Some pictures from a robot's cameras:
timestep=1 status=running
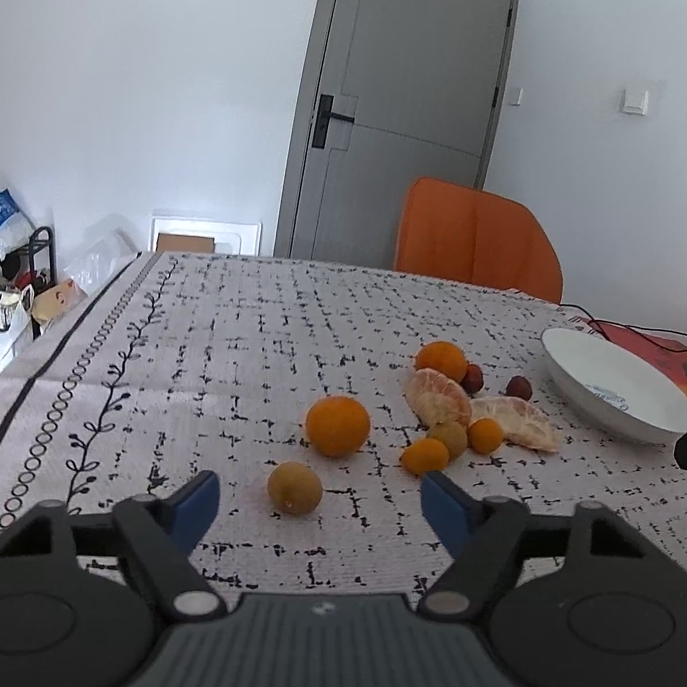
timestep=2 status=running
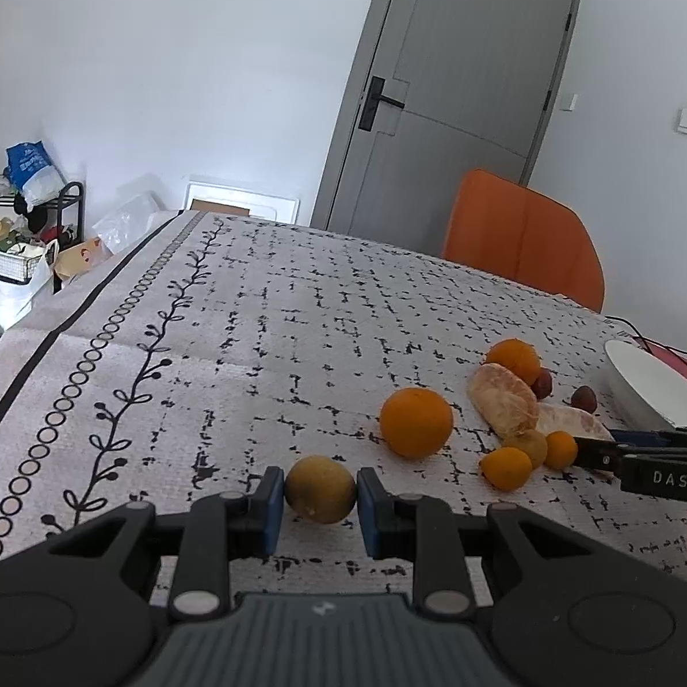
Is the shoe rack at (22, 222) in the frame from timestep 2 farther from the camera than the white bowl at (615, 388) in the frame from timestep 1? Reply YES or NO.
YES

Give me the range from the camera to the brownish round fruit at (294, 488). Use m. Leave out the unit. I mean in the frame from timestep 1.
0.207

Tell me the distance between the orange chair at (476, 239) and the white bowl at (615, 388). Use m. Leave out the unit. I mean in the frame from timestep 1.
0.617

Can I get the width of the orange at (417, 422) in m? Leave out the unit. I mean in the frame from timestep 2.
0.038

